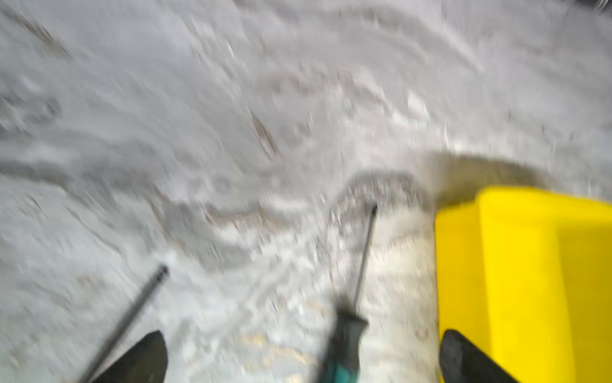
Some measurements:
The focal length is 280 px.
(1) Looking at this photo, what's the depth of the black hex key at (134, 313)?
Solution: 23 centimetres
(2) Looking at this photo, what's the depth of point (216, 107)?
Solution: 28 centimetres
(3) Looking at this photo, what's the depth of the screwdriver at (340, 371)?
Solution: 23 centimetres
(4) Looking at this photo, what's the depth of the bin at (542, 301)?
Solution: 31 centimetres
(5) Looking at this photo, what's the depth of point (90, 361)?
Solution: 22 centimetres
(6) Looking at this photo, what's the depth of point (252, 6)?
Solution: 32 centimetres
